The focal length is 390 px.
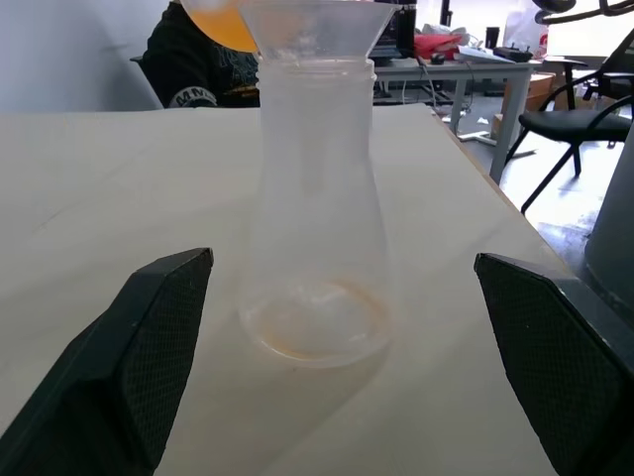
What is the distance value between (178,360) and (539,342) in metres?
0.07

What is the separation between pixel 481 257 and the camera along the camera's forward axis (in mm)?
102

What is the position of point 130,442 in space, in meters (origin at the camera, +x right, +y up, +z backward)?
(-0.029, -0.032, -0.061)

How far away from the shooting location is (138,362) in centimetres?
6.1

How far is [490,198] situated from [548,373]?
32.5 cm

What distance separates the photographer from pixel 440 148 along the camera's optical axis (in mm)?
485

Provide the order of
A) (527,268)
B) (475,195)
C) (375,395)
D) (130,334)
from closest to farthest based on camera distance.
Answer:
(130,334) → (527,268) → (375,395) → (475,195)

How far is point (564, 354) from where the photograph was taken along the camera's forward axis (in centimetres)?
6.7

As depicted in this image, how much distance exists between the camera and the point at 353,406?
0.18 meters

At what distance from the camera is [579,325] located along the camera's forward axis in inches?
2.52

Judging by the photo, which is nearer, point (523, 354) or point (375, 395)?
point (523, 354)

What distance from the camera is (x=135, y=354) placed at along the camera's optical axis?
6.0 cm

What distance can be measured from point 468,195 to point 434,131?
0.20 m

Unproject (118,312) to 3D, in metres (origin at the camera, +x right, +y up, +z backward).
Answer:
(-0.033, -0.012, -0.065)

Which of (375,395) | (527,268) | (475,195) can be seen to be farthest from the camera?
(475,195)

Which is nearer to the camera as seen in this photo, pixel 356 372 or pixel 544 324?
pixel 544 324

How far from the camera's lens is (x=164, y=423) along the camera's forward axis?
0.229ft

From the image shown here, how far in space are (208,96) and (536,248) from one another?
0.83m

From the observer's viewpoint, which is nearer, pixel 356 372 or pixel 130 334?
pixel 130 334

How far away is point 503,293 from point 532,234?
0.26m

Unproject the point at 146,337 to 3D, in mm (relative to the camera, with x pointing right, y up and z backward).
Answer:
(-28, -16, -63)

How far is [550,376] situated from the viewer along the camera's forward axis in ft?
0.23
